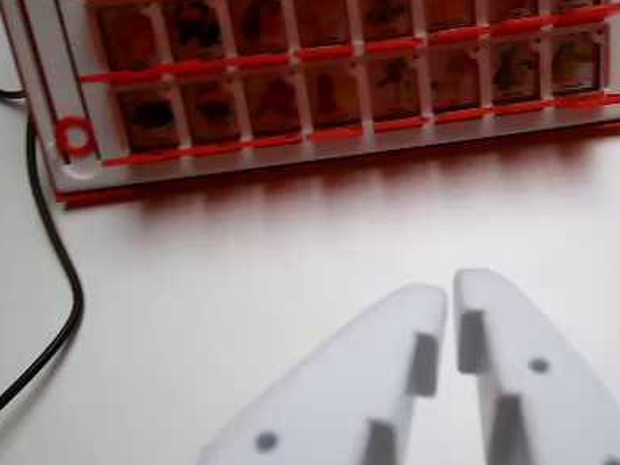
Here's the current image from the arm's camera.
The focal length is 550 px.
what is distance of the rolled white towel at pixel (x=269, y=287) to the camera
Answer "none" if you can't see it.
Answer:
none
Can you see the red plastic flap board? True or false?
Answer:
true
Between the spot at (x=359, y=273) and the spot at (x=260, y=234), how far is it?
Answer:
I get 5.5 cm.
